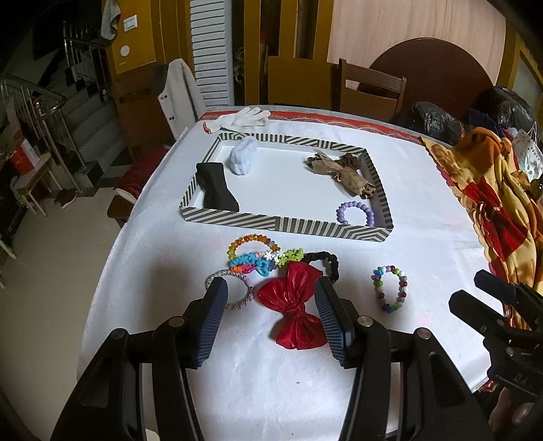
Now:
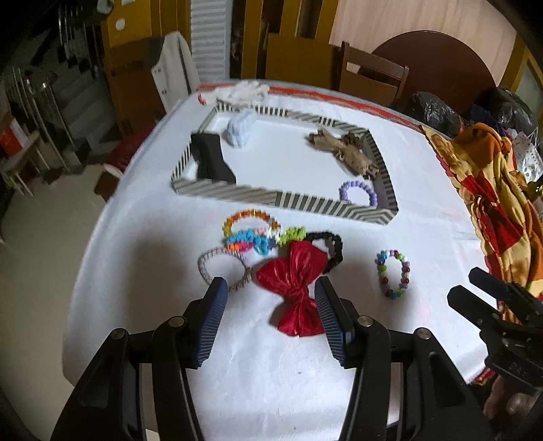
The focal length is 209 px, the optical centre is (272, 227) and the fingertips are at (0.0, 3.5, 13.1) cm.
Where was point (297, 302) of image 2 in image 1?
[295, 317]
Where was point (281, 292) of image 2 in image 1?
[280, 309]
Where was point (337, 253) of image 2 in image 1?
[334, 272]
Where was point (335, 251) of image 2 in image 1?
[331, 270]
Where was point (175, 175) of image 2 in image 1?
[183, 203]
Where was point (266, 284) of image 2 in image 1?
[266, 302]
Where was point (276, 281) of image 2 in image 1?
[275, 299]
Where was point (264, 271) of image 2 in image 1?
[264, 290]
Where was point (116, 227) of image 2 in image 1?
[130, 251]
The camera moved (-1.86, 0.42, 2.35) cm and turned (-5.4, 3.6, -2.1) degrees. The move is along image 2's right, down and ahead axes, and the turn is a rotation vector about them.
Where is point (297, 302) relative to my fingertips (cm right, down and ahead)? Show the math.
In image 1: (295, 317)
Lens distortion: small
With the camera's turn undone = (295, 317) rotated by (5.4, -3.6, 2.1) degrees = (278, 295)
Shift in x = 278 − 297 = -19 px
Pixels from centre = 278 − 272 = 6 px
Depth = (focal length × move right − pixels from centre × move ahead) ÷ shift = (209 × (-1.86) − 6 × 2.35) ÷ (-19) = (-388.74 − 14.1) ÷ (-19) = -402.84 ÷ (-19) = 21.2 cm
Right of the camera ≈ 2.8 cm
Down from the camera ≈ 8.0 cm
From the fingertips = (right, down, depth) − fingertips = (2.8, 8.0, 21.2) − (0.0, 3.5, 13.1) = (2.8, 4.5, 8.1) cm
Would the fingertips close on that exact spot? no
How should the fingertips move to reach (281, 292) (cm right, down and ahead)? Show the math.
In image 1: (280, 309)
Lens distortion: small
With the camera's turn undone = (280, 309) rotated by (5.4, -3.6, 2.1) degrees = (264, 287)
Shift in x = 264 − 281 = -17 px
Pixels from centre = 264 − 272 = -8 px
Depth = (focal length × move right − pixels from centre × move ahead) ÷ shift = (209 × (-1.86) − (-8) × 2.35) ÷ (-17) = (-388.74 − (-18.8)) ÷ (-17) = -369.94 ÷ (-17) = 21.8 cm
Right of the camera ≈ 1.0 cm
Down from the camera ≈ 7.0 cm
From the fingertips = (right, down, depth) − fingertips = (1.0, 7.0, 21.8) − (0.0, 3.5, 13.1) = (1.0, 3.5, 8.7) cm
Would the fingertips close on that exact spot? no
